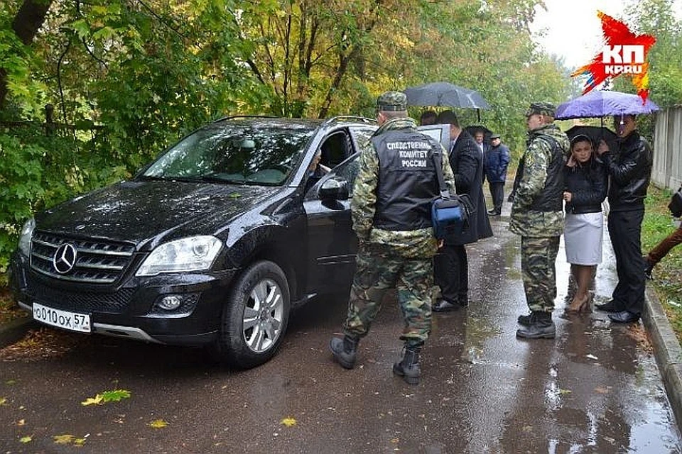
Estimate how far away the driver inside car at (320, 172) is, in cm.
554.3
